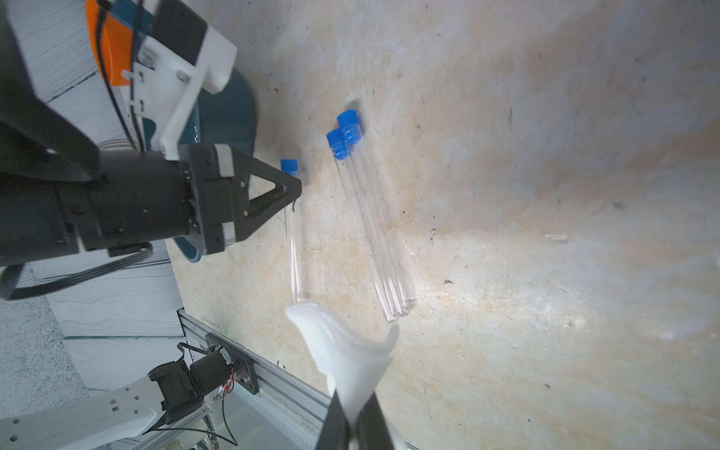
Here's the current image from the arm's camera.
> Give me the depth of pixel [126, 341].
0.624 m
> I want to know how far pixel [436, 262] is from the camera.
0.188 m
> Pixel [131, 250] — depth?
0.163 m
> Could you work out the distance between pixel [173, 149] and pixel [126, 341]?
0.711 m
